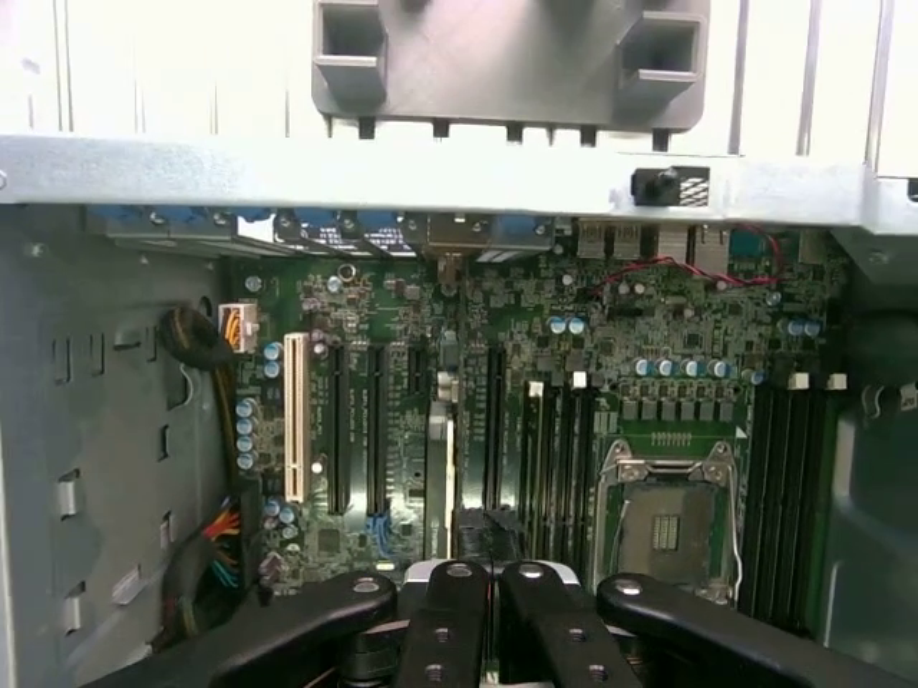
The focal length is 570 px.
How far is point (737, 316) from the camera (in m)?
0.297
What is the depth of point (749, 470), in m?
0.305
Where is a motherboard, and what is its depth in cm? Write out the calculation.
Pixel: (565, 387)
Endpoints: (238, 402), (754, 414)
Size in pixels = √((754 - 238)² + (414 - 402)²) = 516 px
Physical size ≈ 27.3 cm
Depth = focal length × physical size / size in pixels = 570 × 27.3 / 516 = 30.2 cm
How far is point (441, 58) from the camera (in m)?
0.293
